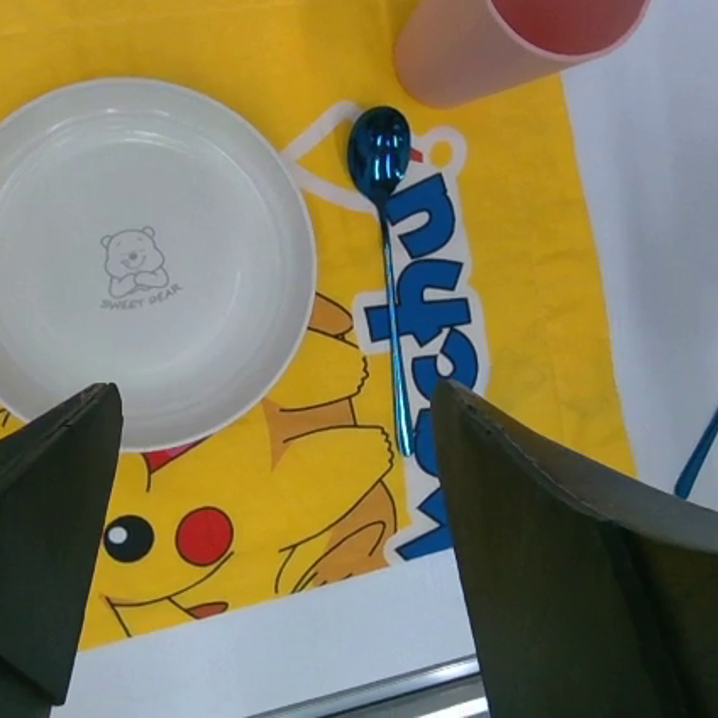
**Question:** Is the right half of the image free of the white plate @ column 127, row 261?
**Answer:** yes

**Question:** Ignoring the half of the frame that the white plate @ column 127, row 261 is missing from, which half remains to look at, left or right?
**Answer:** left

